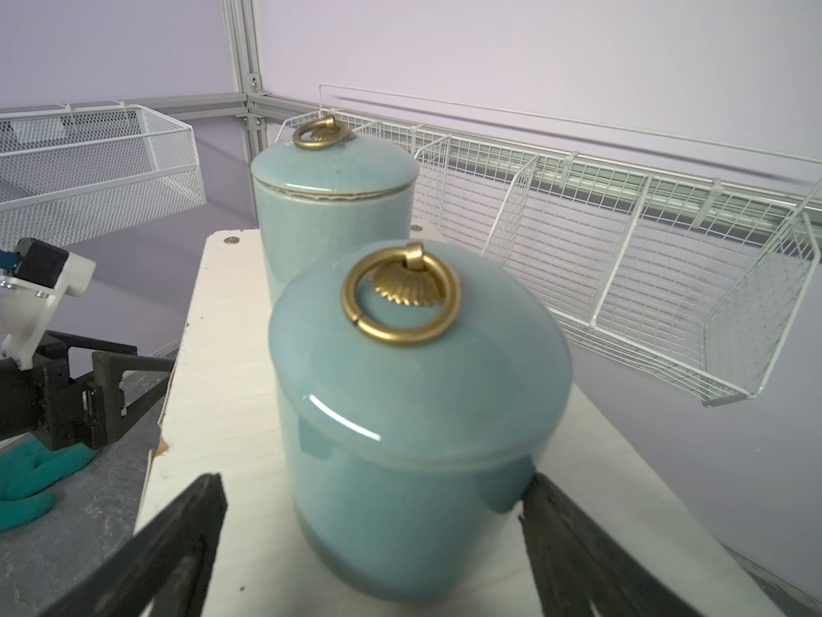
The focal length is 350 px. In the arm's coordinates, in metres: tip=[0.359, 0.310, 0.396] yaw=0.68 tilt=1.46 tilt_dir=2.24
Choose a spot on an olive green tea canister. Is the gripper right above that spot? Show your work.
Olive green tea canister: at (332, 181)
Where the gripper would land: (366, 557)
Error right in the picture ≈ -0.017 m
Error up in the picture ≈ 0.090 m
Picture right, in the arm's axes = (cos(yaw), sin(yaw)) = (cos(0.68), sin(0.68)) = (0.778, 0.629)
Picture up, in the arm's axes = (-sin(yaw), cos(yaw)) = (-0.629, 0.778)
Move = error right · picture right + error up · picture up = -0.017 · (0.778, 0.629) + 0.090 · (-0.629, 0.778) = (-0.070, 0.059) m
Goal = tip + move = (0.359, 0.310) + (-0.070, 0.059) = (0.289, 0.369) m
Distance to move = √((-0.070)² + 0.059²) = 0.092 m
Lined up (within 0.02 m)? 0.092 ≥ 0.02, so no
